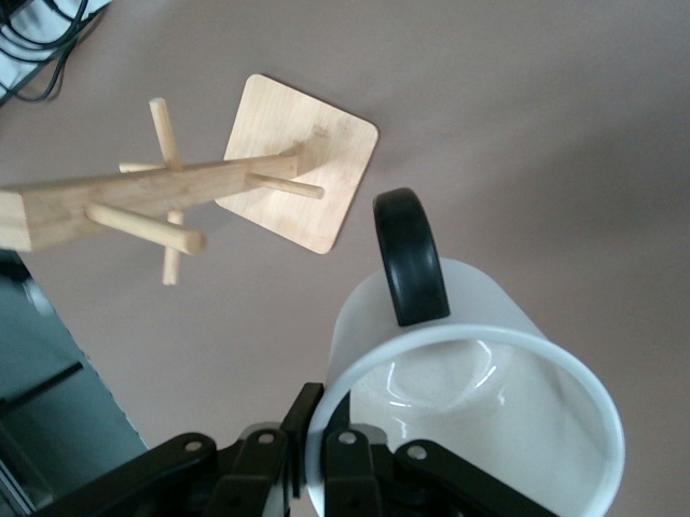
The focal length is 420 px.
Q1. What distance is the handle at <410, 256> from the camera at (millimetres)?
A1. Maybe 121 millimetres.

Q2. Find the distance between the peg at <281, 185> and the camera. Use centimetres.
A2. Close to 36.2 centimetres.

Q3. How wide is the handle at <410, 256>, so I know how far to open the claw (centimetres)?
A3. 1.6 centimetres, roughly.

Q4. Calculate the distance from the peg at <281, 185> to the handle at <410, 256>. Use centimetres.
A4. Close to 26.2 centimetres.

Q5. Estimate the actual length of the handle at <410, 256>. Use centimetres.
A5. 4.1 centimetres end to end.

